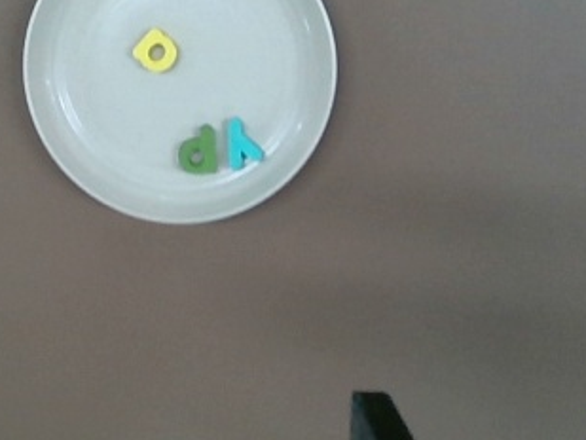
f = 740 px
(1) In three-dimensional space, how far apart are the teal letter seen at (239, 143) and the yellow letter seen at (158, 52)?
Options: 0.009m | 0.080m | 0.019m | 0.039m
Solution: 0.080m
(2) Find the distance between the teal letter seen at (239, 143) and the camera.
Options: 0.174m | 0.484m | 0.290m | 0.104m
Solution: 0.484m
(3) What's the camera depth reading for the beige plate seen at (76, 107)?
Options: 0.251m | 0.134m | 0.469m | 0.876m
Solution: 0.469m
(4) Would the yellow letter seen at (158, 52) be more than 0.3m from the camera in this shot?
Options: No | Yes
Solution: Yes
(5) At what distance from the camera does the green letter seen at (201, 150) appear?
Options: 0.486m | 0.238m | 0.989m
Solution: 0.486m
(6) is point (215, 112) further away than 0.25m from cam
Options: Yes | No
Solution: Yes
